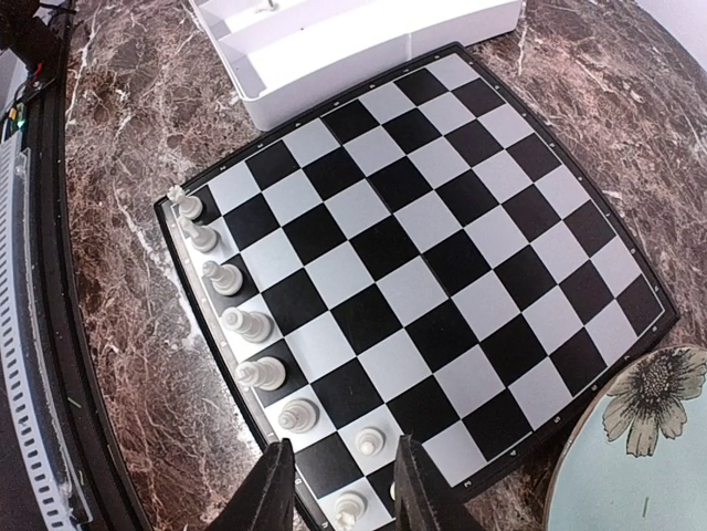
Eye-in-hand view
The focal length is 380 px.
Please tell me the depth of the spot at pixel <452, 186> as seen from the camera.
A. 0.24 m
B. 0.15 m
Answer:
A.
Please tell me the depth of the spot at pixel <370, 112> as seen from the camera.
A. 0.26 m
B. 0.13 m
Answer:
A.
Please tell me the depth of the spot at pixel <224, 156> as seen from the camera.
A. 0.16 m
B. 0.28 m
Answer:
B.
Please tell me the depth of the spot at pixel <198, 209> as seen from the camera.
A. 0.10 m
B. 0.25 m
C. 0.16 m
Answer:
B.
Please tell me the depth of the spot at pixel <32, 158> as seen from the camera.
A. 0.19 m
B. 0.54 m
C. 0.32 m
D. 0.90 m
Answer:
C.
